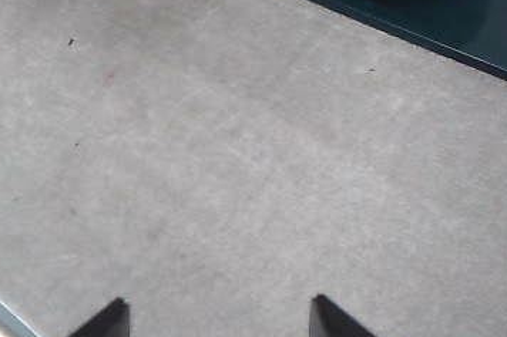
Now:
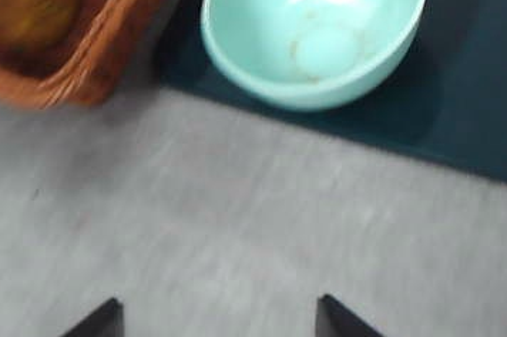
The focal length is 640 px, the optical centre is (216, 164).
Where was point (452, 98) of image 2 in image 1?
[502, 5]
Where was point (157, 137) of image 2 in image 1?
[200, 4]
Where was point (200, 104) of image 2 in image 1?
out of view
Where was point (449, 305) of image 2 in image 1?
[460, 195]
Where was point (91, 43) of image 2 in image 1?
out of view
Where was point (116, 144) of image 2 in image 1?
[157, 6]
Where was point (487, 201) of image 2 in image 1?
out of view
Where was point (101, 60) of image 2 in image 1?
out of view
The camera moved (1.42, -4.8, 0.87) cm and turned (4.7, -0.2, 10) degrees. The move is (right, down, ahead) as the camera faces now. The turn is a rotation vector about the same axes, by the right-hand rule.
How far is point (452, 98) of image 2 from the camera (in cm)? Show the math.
Same point in image 1: (502, 5)
Lens distortion: small
Without the rotation = (502, 5) rotated by (-4.7, 0.2, -10) degrees = (472, 13)
Shift in y = 13 − 98 = -85 px
Pixels from centre = 13 − 164 = -151 px
Depth = (focal length × move down − pixels from centre × move ahead) ÷ shift = (640 × (-4.8) − (-151) × 0.87) ÷ (-85) = (-3072 − (-131.37)) ÷ (-85) = -2940.63 ÷ (-85) = 34.6 cm
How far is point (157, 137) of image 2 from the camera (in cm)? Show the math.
Same point in image 1: (200, 4)
Lens distortion: small
Without the rotation = (200, 4) rotated by (-4.7, 0.2, -10) degrees = (180, 63)
Shift in y = 63 − 137 = -74 px
Pixels from centre = 63 − 164 = -101 px
Depth = (focal length × move down − pixels from centre × move ahead) ÷ shift = (640 × (-4.8) − (-101) × 0.87) ÷ (-74) = (-3072 − (-87.87)) ÷ (-74) = -2984.13 ÷ (-74) = 40.3 cm
